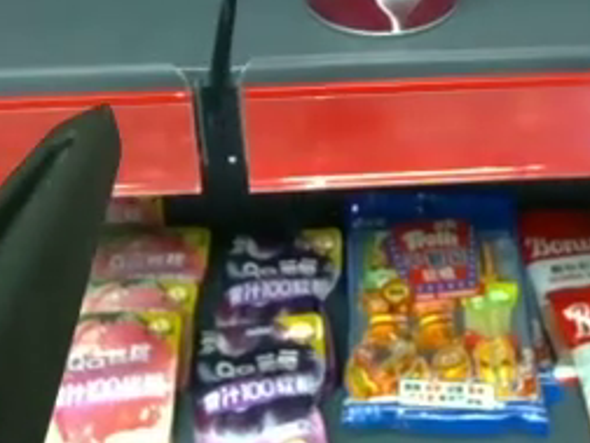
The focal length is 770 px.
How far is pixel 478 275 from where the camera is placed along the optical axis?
671mm

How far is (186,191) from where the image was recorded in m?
0.30

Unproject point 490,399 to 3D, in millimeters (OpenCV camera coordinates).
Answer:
(153, 139, 601)

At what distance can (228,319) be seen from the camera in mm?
689

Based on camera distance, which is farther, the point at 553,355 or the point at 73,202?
the point at 553,355

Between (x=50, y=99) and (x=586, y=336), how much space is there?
491mm

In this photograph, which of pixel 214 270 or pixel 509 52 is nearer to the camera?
pixel 509 52

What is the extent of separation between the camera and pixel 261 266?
0.72 m

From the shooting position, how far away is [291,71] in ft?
0.93

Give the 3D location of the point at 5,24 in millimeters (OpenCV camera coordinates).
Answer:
(-118, -81, 320)

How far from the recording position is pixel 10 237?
0.10m

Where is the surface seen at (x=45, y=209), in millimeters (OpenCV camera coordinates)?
(-32, -2, 104)

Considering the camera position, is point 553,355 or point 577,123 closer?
point 577,123

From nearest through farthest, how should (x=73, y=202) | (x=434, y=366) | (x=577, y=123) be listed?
1. (x=73, y=202)
2. (x=577, y=123)
3. (x=434, y=366)

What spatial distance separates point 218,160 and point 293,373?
38.1 cm

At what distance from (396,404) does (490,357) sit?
8.7 cm

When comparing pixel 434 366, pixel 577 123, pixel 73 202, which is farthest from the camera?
pixel 434 366

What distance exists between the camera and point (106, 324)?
0.66m

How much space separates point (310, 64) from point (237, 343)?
0.42 m

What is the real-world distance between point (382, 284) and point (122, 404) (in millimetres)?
232

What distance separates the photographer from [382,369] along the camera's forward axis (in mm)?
624

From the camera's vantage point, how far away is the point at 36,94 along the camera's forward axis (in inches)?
11.43

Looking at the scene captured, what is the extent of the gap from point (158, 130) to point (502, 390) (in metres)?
0.42
